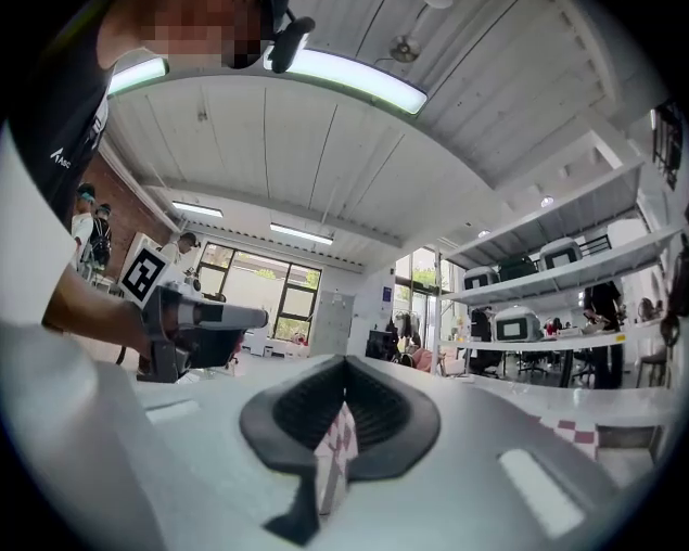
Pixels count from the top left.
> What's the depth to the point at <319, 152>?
It's about 66.8 inches away.
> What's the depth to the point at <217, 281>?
It's about 158.4 inches away.
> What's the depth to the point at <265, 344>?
It's about 144.5 inches away.
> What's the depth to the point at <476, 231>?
It's about 197.7 inches away.
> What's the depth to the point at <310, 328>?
It's about 172.5 inches away.
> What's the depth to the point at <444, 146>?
It's about 47.6 inches away.
